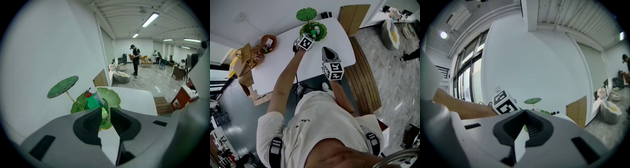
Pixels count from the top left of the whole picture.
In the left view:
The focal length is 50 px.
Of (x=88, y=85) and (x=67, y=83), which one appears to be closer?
(x=67, y=83)

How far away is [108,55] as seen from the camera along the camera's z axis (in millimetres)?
2528

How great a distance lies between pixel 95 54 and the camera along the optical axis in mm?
939

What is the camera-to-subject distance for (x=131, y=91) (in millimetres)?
422

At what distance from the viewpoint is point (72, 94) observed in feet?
1.57

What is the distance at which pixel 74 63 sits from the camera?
0.50m

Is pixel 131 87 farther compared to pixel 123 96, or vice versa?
pixel 131 87

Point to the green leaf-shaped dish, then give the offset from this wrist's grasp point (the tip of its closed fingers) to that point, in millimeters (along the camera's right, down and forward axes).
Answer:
(114,97), offset (31, 7, 92)

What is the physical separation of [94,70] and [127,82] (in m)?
1.80

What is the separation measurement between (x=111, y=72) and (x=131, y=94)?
2.44 metres

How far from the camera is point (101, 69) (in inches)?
47.14

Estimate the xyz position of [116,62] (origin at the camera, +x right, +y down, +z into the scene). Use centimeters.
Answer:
(103.8, -196.3, 435.5)

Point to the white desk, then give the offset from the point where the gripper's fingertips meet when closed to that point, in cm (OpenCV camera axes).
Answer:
[139, 100], offset (25.5, 8.2, 22.1)

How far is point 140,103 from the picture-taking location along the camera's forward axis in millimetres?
312

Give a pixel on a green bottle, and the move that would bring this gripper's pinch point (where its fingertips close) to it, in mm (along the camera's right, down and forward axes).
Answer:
(91, 101), offset (-49, 2, 30)

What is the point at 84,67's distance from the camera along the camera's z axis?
669 mm

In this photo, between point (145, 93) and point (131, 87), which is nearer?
point (145, 93)

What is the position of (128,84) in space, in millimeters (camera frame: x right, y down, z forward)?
(1022, 44, 2159)

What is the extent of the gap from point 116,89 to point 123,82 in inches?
75.37

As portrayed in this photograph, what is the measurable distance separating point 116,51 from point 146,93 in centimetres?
527.4
